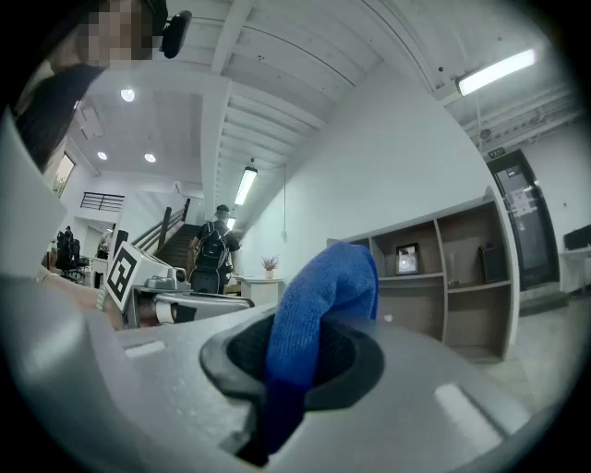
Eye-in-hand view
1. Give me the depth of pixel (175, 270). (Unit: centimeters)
In camera coordinates, pixel (175, 270) has a depth of 16.3 centimeters.
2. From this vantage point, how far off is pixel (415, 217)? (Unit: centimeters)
Pixel (415, 217) lies at roughly 60.2 centimeters from the camera.
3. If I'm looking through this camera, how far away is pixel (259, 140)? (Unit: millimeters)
Pixel (259, 140) lies at roughly 1803 millimeters from the camera.
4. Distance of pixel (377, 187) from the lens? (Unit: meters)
The estimated depth of pixel (377, 187) from the camera is 0.821 meters.
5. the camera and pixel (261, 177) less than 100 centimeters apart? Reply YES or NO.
NO
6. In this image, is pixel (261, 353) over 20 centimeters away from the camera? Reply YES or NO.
NO
